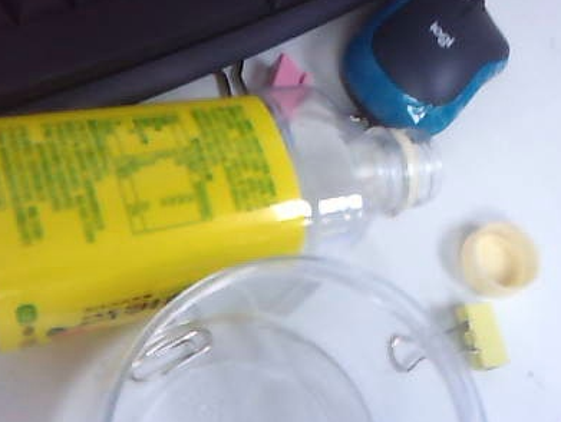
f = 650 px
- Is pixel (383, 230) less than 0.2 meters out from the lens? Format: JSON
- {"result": false}
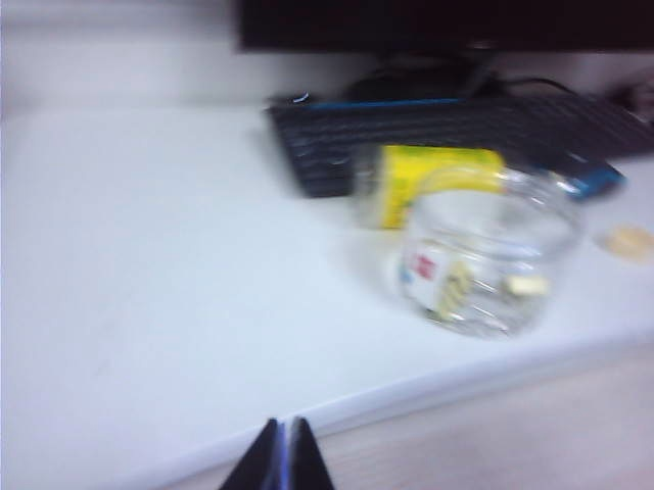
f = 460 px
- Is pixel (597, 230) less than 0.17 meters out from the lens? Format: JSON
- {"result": false}
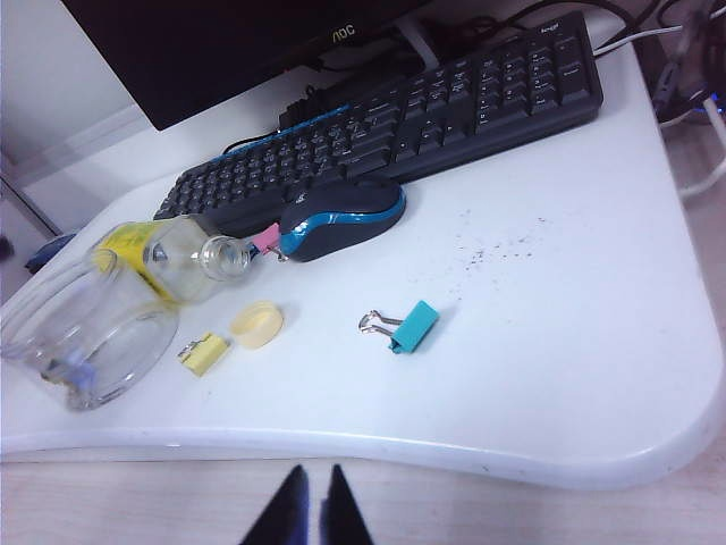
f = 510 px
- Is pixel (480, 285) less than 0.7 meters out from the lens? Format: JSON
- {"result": true}
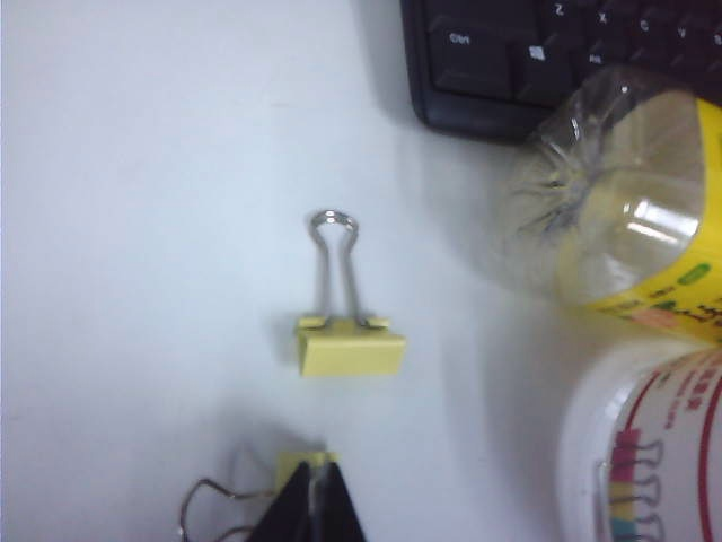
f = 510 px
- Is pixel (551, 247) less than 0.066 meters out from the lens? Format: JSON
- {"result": false}
